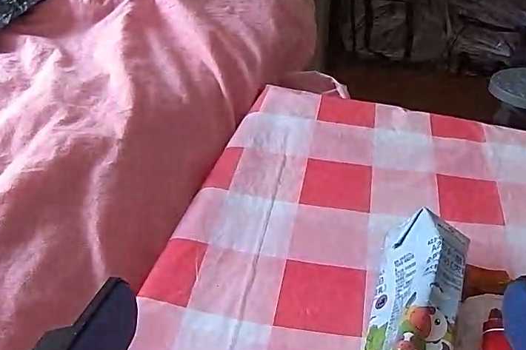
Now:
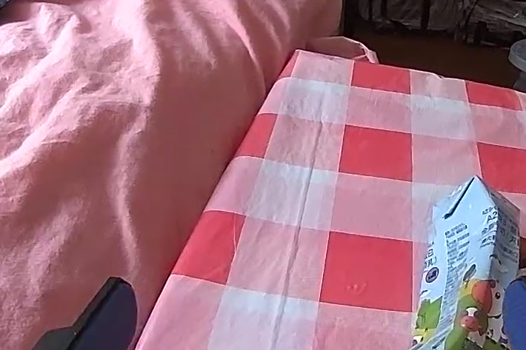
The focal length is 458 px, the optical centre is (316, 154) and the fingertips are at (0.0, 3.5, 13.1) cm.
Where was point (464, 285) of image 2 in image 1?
[405, 311]
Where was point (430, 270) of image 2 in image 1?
[380, 297]
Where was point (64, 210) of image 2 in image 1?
[39, 234]
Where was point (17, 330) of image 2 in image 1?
out of view
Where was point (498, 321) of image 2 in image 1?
[438, 346]
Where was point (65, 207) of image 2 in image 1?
[40, 231]
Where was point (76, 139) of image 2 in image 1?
[52, 168]
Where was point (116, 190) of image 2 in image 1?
[88, 217]
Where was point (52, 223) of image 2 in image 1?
[28, 246]
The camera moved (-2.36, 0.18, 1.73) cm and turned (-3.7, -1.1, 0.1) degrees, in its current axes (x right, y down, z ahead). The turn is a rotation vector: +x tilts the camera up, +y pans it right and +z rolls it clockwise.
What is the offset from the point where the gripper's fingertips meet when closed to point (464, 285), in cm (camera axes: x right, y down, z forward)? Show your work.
Match in image 1: (405, 311)
Lens distortion: too large to triangulate
Estimated depth: about 21.9 cm
Right of the camera: about 7.6 cm
Down from the camera: about 6.7 cm
Offset = (right, down, depth) - fingertips = (7.6, 6.7, 21.9) - (0.0, 3.5, 13.1) = (7.6, 3.2, 8.8) cm
If I closed now, would that point be between the fingertips? no
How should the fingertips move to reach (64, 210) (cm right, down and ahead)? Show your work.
Match in image 1: (39, 234)
Lens distortion: too large to triangulate
Estimated depth: about 25.3 cm
Right of the camera: about -15.8 cm
Down from the camera: about 3.5 cm
Offset = (right, down, depth) - fingertips = (-15.8, 3.5, 25.3) - (0.0, 3.5, 13.1) = (-15.8, 0.0, 12.2) cm
If I closed now, would that point be between the fingertips? no
